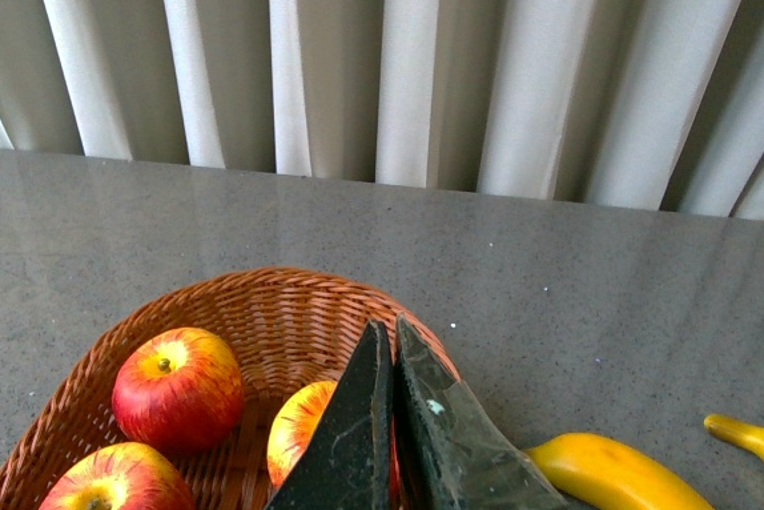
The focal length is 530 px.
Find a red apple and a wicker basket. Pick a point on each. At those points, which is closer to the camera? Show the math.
Red apple: pixel (123, 490), depth ≈ 24.4 cm
Wicker basket: pixel (292, 322), depth ≈ 39.2 cm
Compare the depths: 24.4 < 39.2
Closer to the camera: red apple
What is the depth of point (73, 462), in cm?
29.2
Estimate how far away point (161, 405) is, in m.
0.28
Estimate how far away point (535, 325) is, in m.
0.46
